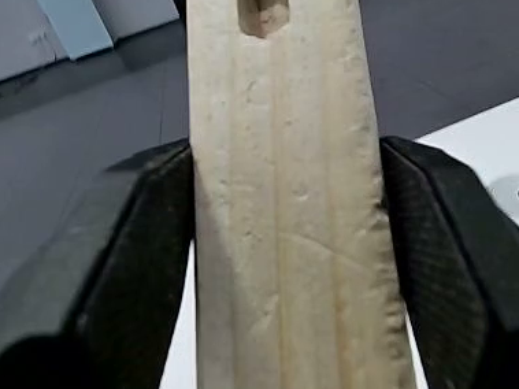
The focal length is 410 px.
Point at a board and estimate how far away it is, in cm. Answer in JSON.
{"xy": [304, 369], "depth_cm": 7.4}
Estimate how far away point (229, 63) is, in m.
0.091
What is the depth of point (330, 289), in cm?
7.6
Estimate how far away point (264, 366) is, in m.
0.075
